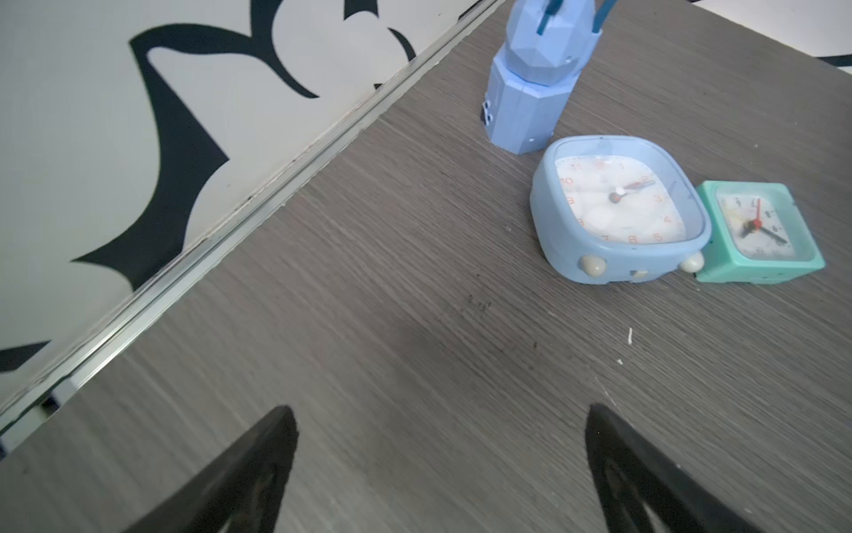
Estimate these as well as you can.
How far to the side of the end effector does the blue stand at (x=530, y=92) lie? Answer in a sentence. Laterally, the blue stand lies away from the gripper tips by 0.064 metres right.
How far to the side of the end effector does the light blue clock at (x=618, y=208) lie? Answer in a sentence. Laterally, the light blue clock at (x=618, y=208) lies away from the gripper tips by 0.110 metres right.
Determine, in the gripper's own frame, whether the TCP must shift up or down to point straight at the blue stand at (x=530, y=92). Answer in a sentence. In gripper coordinates, pointing straight at the blue stand at (x=530, y=92) requires the gripper to move up.
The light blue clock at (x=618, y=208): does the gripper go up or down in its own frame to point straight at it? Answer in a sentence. In gripper coordinates, the vertical direction toward the light blue clock at (x=618, y=208) is up.
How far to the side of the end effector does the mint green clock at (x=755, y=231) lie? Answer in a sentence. Laterally, the mint green clock at (x=755, y=231) lies away from the gripper tips by 0.208 metres right.
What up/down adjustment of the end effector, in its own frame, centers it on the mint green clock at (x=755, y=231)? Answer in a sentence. The up/down move of the end effector in its own frame that lines it up with the mint green clock at (x=755, y=231) is 0.014 metres up.
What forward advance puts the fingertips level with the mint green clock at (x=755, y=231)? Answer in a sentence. Depth-wise, along the approach, the mint green clock at (x=755, y=231) lies in front of the fingers by 0.114 metres.
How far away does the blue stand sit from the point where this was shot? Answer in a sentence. From the viewpoint of this photo, the blue stand is 0.195 metres away.
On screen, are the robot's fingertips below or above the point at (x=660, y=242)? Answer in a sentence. In the image, the robot's fingertips are below the point at (x=660, y=242).
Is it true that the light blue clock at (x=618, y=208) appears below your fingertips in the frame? No.
